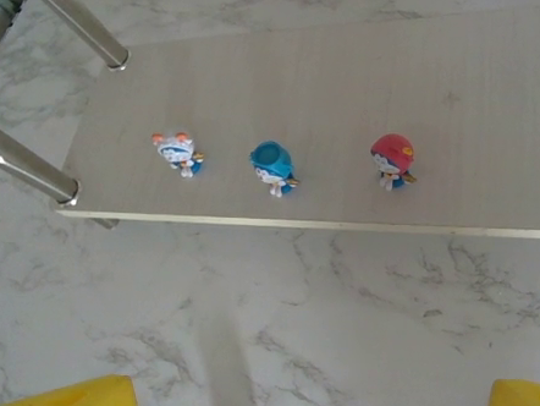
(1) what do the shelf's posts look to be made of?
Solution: They look like shiny metal, probably steel.
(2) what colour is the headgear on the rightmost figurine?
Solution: pinkish red
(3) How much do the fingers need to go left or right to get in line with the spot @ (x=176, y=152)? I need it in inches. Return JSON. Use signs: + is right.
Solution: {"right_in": -4.5}
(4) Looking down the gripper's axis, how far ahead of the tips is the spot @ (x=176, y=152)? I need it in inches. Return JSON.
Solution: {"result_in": 12.3}
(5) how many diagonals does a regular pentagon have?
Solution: A regular pentagon has five diagonals.
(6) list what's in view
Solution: three small figurines, a shelf board, metal posts, marbled floor, yellow gripper tips
